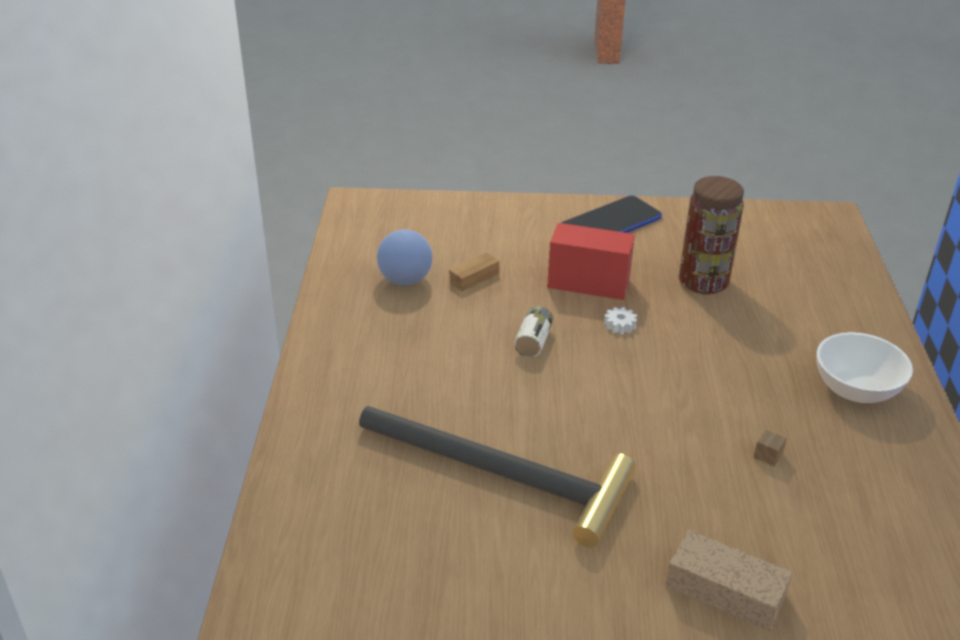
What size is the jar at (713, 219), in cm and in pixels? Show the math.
Physical size ~ 15.0 cm
Endpoints: (701, 293), (721, 176)
Apparent size = sqrt((721 - 701)**2 + (293 - 176)**2) = 119 px
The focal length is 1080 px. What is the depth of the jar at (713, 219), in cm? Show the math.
Depth = focal length * physical size / apparent size = 1080 * 15.0 / 119 = 136.1 cm
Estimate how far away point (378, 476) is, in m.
1.12
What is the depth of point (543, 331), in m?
1.27
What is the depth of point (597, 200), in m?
1.57
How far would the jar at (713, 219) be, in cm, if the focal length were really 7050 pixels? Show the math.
Depth = focal length * physical size / apparent size = 7050 * 15.0 / 119 = 888.7 cm
